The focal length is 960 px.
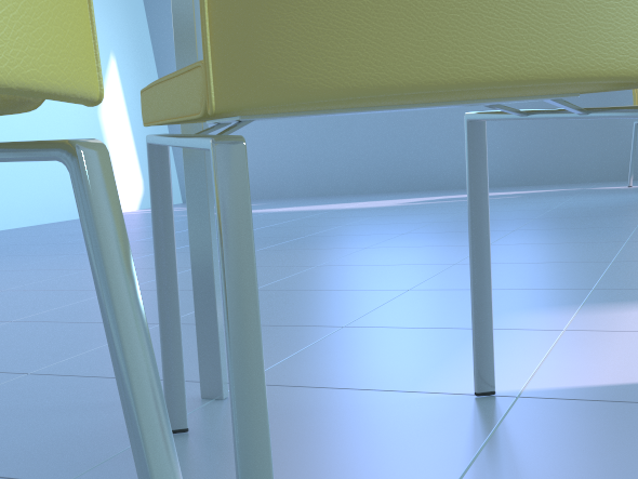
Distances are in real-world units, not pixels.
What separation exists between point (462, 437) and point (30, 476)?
0.43 meters

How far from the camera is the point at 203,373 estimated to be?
1197 millimetres

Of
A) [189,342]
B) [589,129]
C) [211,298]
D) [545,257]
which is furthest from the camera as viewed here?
[589,129]

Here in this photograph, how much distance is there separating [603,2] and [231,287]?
1.09 feet

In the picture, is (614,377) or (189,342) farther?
(189,342)

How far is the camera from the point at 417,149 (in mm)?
5735

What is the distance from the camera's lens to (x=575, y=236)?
2.78 metres

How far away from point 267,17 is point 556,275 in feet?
5.05

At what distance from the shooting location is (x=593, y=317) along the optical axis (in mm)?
1586

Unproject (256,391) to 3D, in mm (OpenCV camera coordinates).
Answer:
(-41, 99, 632)

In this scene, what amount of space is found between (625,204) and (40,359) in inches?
110

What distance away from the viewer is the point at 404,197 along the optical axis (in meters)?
5.26

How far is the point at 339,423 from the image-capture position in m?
1.07

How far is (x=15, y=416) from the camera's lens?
1.16 m

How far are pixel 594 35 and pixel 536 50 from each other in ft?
0.15

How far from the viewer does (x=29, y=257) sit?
3212 millimetres

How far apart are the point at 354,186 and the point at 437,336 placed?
4.43 m

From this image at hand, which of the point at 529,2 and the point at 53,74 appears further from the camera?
the point at 529,2

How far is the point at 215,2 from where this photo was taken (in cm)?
63

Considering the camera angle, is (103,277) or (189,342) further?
(189,342)

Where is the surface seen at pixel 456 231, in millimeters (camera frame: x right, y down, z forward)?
(439, -26, 3135)

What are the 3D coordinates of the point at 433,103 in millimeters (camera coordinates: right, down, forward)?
(91, -109, 775)

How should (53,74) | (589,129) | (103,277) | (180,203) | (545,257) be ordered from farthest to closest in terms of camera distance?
(180,203) > (589,129) > (545,257) > (103,277) > (53,74)
